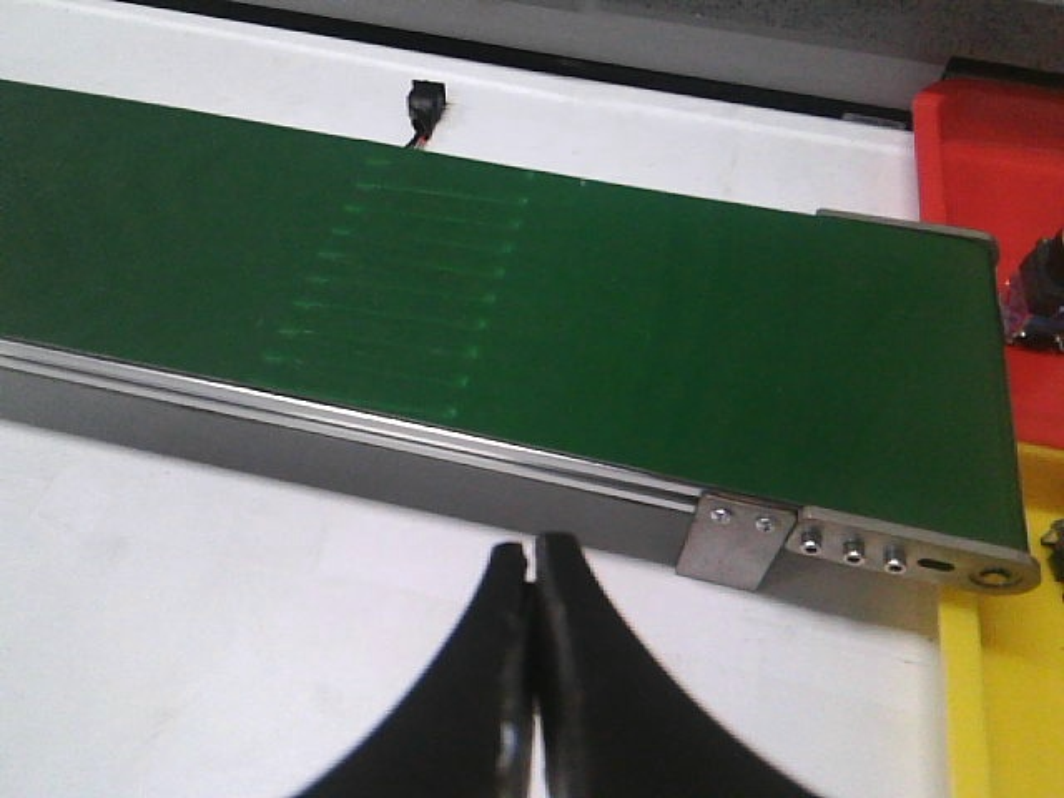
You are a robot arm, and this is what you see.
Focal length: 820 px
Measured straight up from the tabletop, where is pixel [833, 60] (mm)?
32
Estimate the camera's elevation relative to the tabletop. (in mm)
326
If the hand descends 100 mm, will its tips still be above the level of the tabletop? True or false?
True
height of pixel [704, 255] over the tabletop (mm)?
70
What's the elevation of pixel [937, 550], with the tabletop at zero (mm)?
66
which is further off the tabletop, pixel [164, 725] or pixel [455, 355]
pixel [455, 355]
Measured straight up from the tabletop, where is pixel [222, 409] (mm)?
58
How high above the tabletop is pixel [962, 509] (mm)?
69
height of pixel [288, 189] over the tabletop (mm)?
71
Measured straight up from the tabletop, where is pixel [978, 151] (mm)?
0
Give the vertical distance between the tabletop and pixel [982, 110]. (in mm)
23
